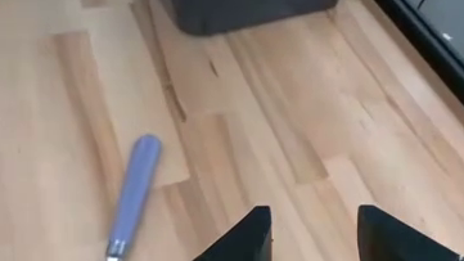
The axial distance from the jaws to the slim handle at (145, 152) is 18 centimeters.
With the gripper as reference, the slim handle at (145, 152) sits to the left.
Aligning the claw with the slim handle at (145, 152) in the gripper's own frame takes 11 centimeters left and 5 centimeters down.
